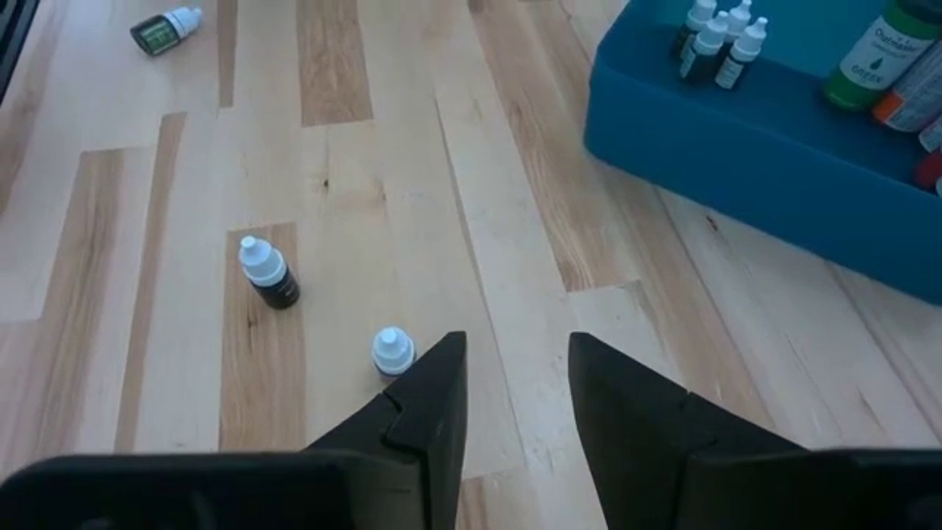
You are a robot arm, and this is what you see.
Question: hey, could you tell me where the small bottle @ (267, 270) is compared to the gripper's fingertips? i'd like x, y, z in mm, with the camera's axes being x right, y down, z forward.
Answer: -103, -18, 108

